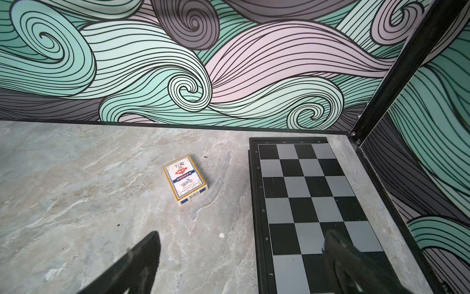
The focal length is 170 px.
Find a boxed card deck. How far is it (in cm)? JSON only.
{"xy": [184, 179], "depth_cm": 32.3}
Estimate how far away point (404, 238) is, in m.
0.28
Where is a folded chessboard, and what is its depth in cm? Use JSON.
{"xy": [305, 193], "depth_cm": 29.3}
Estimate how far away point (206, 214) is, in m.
0.29
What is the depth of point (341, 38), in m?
0.35
